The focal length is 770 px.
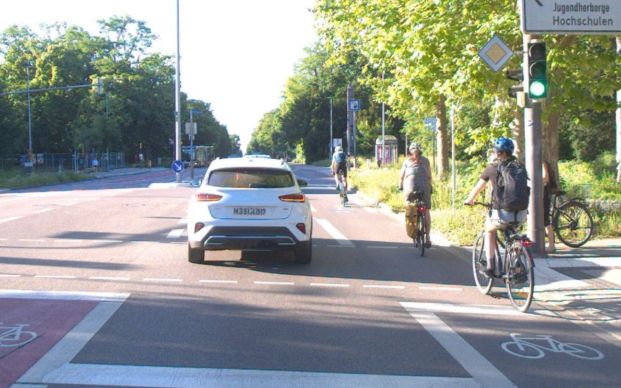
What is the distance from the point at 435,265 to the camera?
11429 millimetres

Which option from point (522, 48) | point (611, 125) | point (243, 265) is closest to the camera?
point (243, 265)

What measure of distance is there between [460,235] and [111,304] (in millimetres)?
7959

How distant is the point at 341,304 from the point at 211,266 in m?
3.13

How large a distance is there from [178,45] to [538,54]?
25.8 metres

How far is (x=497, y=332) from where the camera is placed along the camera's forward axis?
7206 mm

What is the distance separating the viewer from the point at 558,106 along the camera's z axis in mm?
14672

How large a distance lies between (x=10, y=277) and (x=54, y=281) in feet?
2.35

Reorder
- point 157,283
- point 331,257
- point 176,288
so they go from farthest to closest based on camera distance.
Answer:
point 331,257 → point 157,283 → point 176,288

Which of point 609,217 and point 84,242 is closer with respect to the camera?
point 84,242

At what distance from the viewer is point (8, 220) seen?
1807cm

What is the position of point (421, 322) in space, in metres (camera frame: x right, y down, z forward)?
(1.05, 1.16, 7.45)

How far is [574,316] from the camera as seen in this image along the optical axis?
8.06 m

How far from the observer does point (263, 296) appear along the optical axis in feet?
28.8

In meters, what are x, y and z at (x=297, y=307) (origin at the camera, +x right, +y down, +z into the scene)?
(-0.14, 1.12, 8.13)

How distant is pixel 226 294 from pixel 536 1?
6.48 m

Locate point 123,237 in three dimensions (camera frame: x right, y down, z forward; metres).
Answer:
(-3.52, 0.78, 14.42)

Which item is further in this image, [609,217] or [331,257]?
[609,217]

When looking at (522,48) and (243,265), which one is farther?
(522,48)

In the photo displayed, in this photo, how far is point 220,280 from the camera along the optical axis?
978cm

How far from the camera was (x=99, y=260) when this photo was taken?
37.3ft

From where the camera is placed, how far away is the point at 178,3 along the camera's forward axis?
3705cm

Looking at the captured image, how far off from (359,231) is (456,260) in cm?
409
